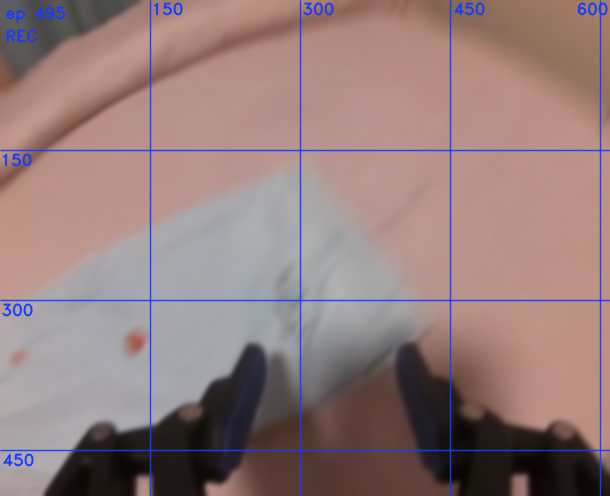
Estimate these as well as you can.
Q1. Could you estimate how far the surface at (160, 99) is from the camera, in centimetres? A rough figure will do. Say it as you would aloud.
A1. thirty-eight centimetres

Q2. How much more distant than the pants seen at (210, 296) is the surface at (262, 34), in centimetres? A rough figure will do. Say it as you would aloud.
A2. twenty-four centimetres

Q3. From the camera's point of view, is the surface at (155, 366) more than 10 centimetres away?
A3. yep

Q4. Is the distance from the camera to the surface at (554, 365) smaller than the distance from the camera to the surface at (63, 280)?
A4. yep

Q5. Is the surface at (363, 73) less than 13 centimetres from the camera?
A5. nope

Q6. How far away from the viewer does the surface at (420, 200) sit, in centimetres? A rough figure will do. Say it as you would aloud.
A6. twenty-one centimetres

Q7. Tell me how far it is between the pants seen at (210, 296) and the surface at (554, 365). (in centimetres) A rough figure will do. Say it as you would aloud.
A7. twenty-one centimetres

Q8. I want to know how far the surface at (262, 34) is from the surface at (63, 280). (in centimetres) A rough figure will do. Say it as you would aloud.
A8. forty-four centimetres

